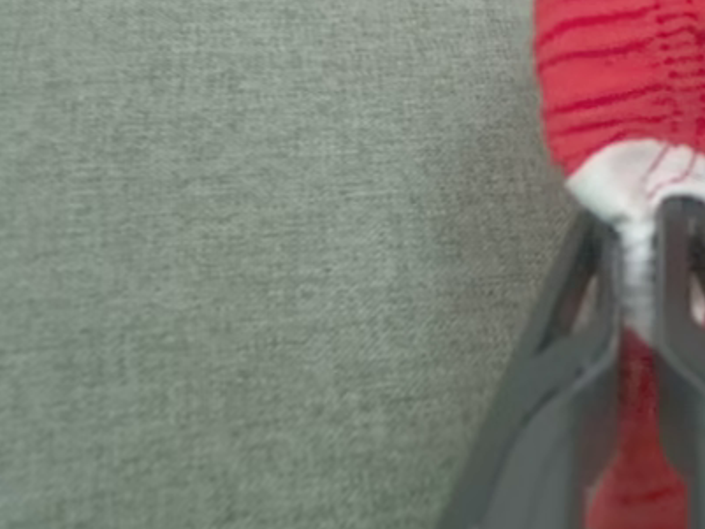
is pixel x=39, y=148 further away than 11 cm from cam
yep
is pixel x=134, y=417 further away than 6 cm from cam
yep
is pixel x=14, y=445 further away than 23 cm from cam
nope
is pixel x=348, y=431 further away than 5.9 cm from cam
yep
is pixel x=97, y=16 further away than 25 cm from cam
nope
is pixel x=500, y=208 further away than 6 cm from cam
yep
